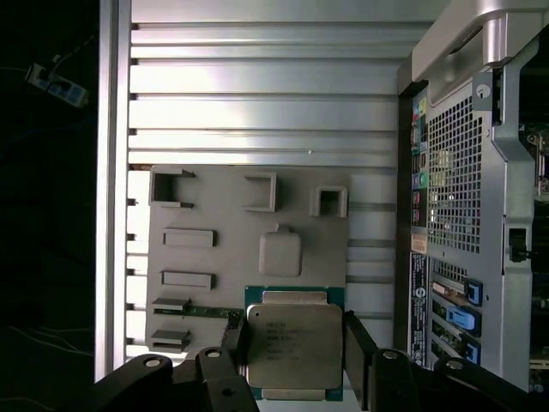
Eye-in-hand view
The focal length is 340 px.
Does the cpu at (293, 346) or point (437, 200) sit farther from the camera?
Point (437, 200) is the farther one.

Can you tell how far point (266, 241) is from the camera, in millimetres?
Around 230 millimetres.

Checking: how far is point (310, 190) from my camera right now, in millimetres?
Looks like 367 millimetres.

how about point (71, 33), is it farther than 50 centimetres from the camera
Yep.

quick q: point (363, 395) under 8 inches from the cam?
Yep.

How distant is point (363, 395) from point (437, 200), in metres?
Somewhere around 0.221 metres.

